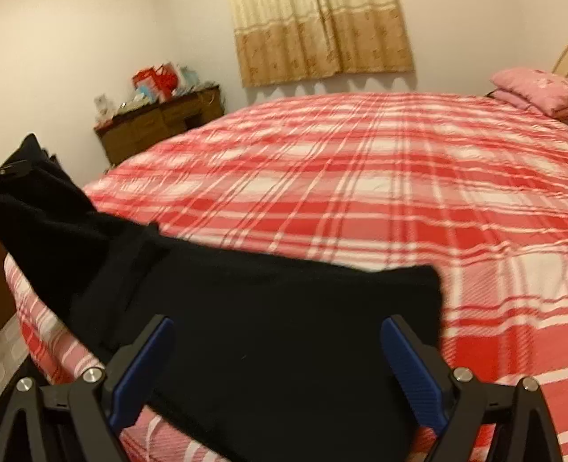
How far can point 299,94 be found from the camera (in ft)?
7.545

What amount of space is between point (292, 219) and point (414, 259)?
5.57 inches

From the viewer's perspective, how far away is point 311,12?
172.3 cm

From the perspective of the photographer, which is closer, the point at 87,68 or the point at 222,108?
the point at 87,68

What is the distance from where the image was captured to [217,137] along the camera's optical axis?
0.790 m

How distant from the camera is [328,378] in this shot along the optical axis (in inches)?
5.19

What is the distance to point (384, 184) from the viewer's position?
0.330m

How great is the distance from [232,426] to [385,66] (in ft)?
7.758

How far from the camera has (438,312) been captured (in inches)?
5.71

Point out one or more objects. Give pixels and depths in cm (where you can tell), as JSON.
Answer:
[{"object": "pink pillow", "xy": [546, 93]}, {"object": "pants", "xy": [262, 339], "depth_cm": 16.3}, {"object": "cluttered wooden cabinet", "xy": [159, 120], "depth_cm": 193.1}, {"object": "red plaid bed", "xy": [417, 183], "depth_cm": 31.9}]

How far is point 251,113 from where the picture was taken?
45.71 inches

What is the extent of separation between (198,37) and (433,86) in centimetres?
233.3

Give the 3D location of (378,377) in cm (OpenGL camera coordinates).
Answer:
(5.1, -7.7, -12.4)

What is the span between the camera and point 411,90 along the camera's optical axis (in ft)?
6.130

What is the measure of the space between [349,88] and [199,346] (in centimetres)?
240.3

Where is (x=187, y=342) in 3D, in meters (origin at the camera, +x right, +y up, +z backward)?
(-0.067, -0.078, -0.172)

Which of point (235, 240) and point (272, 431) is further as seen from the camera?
point (235, 240)

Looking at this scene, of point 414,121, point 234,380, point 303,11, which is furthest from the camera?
point 303,11
